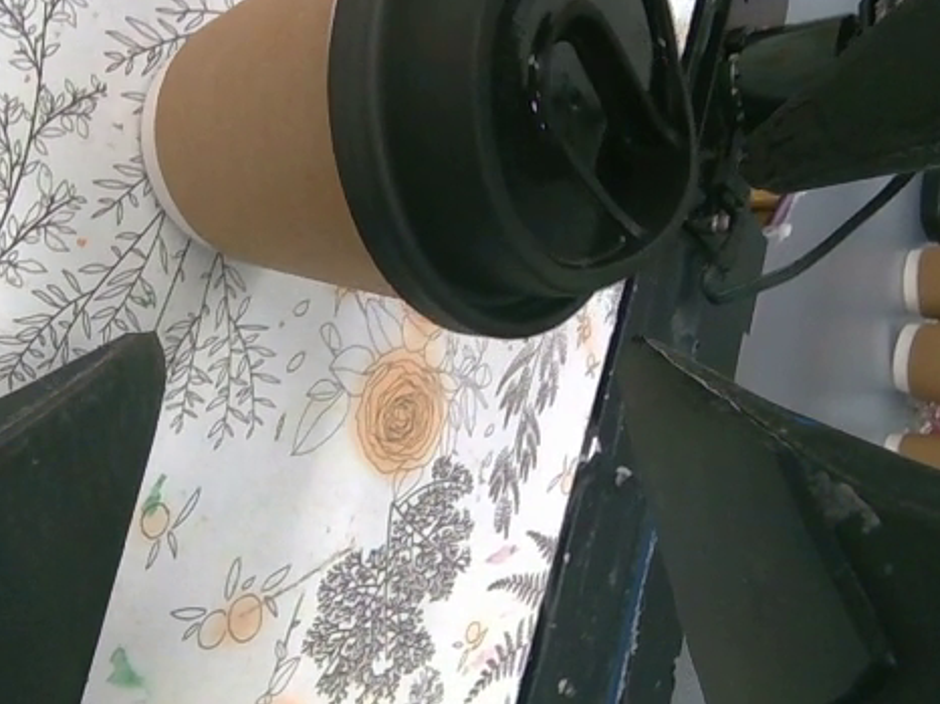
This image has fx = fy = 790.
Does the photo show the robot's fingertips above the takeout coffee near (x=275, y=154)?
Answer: No.
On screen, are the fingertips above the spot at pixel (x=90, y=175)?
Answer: No.
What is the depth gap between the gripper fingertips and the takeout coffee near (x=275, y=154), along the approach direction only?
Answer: 2.4 cm.
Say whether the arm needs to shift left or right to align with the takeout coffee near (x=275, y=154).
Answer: Left.
